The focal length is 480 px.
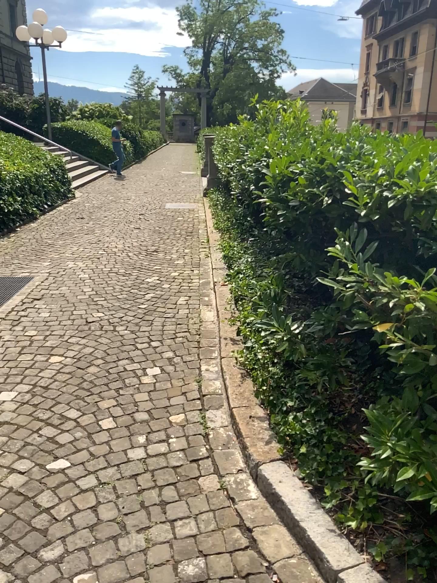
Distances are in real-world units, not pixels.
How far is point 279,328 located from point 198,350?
993 millimetres

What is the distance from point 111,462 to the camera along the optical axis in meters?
2.29

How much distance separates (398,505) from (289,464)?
0.49 meters

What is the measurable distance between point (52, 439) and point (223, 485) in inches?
36.5

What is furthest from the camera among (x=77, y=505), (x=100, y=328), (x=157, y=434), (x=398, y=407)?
(x=100, y=328)

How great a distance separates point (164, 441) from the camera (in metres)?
2.43

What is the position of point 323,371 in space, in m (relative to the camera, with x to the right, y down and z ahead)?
(0.51, 0.42, 2.35)

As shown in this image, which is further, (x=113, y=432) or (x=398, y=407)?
(x=113, y=432)

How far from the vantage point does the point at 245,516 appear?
6.31 ft

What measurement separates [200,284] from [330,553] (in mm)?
3220

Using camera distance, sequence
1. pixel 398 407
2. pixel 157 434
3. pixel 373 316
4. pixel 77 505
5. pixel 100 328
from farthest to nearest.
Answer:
pixel 100 328 → pixel 157 434 → pixel 77 505 → pixel 373 316 → pixel 398 407

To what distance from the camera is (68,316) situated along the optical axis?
4.01 m

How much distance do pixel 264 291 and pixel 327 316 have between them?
18.1 inches

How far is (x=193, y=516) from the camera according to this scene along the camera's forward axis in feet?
6.39

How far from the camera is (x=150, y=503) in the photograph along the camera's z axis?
6.66 ft

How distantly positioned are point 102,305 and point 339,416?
2.53 meters

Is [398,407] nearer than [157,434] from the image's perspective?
Yes

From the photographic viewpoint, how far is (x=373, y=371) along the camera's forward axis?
2.63 metres

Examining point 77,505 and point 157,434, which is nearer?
point 77,505

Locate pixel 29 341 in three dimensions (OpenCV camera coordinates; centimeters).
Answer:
(-139, 42, 358)

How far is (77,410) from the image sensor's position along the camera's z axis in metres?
2.71

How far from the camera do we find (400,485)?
4.99 ft

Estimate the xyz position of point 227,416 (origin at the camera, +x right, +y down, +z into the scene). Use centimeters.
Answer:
(5, 71, 261)
